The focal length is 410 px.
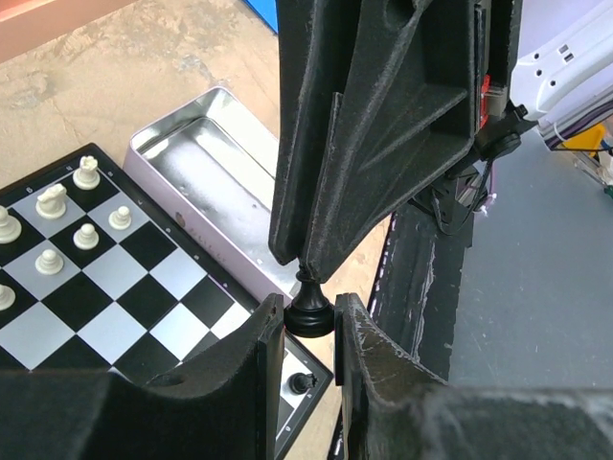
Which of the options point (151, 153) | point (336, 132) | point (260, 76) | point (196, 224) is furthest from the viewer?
point (260, 76)

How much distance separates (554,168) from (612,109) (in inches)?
5.41

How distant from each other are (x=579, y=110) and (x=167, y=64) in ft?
2.371

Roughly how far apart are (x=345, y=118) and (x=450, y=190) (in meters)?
0.478

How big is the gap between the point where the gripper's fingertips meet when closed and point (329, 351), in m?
0.255

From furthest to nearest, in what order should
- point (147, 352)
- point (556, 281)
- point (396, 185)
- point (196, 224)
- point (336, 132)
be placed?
point (556, 281) > point (196, 224) > point (147, 352) > point (396, 185) > point (336, 132)

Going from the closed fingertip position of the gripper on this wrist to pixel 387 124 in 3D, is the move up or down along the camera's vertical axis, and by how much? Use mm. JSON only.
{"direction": "up", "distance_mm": 60}

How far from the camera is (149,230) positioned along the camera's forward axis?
0.338 meters

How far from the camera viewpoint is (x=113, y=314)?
302 mm

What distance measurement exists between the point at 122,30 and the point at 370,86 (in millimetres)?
401

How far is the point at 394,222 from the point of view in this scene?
0.492m

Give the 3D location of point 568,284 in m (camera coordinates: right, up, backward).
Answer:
(0.412, -0.085, -0.612)

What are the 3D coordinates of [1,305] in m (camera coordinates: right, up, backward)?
(-0.191, -0.047, -0.271)

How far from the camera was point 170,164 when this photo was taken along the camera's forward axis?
38.6cm

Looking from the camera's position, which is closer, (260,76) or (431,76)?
(431,76)

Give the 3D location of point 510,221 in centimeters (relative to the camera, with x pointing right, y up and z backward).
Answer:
(31.1, 1.2, -60.3)

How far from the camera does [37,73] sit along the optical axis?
14.36 inches

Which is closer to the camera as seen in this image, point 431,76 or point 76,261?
point 431,76

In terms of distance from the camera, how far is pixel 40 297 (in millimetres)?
286

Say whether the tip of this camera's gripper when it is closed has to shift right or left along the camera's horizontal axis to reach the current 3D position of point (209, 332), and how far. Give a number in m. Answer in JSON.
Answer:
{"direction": "left", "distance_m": 0.079}

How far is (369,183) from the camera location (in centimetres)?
13.2

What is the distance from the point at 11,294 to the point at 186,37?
1.029ft

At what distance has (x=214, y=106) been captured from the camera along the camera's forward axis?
411 millimetres

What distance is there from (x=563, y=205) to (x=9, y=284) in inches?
30.97

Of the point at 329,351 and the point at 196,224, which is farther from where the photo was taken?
the point at 329,351

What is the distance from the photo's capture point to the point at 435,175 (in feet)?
0.484

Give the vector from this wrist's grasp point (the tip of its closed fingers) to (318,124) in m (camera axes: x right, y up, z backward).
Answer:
(0.000, 0.058, 0.023)
